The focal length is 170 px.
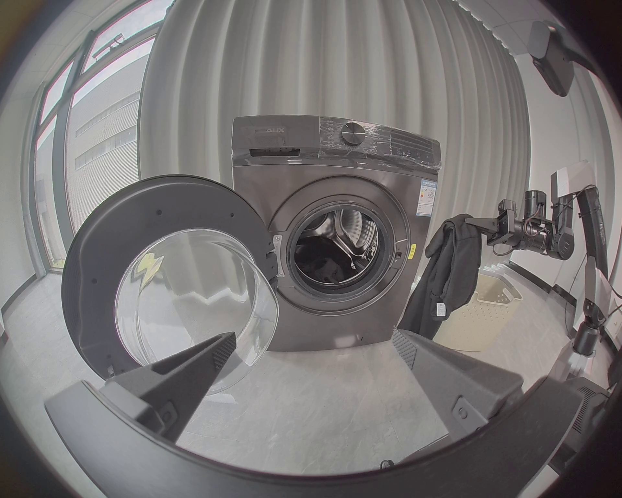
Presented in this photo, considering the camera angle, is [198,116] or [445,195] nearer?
[198,116]

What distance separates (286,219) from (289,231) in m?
0.032

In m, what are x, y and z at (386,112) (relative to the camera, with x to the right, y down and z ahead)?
(0.375, -0.679, 0.650)

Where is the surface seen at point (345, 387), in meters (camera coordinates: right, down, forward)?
(0.128, 0.518, 0.509)

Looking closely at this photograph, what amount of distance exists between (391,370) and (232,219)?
0.783 metres

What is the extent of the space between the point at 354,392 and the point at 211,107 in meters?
1.327

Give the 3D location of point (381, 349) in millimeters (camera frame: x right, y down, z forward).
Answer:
(323, 459, 666)

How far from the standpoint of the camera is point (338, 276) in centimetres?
62.6

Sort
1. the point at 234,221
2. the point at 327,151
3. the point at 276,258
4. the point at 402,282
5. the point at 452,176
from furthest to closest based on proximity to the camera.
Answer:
the point at 452,176 > the point at 402,282 > the point at 276,258 > the point at 327,151 > the point at 234,221

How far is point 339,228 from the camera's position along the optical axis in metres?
0.758

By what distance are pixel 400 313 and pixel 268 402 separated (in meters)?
0.608

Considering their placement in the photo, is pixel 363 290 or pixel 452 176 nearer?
pixel 363 290

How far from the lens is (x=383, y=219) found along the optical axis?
1.495 ft

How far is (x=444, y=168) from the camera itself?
78.5 centimetres

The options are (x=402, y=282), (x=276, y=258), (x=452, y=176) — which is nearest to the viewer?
(x=276, y=258)

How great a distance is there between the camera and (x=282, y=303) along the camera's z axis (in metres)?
0.536

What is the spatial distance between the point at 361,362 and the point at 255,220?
684mm

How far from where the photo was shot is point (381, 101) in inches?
24.93

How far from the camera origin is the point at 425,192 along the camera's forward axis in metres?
0.426

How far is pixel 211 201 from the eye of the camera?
245mm

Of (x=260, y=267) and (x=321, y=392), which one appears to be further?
(x=321, y=392)

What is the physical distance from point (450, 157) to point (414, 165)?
0.831 m

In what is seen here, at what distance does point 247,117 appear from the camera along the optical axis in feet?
1.056
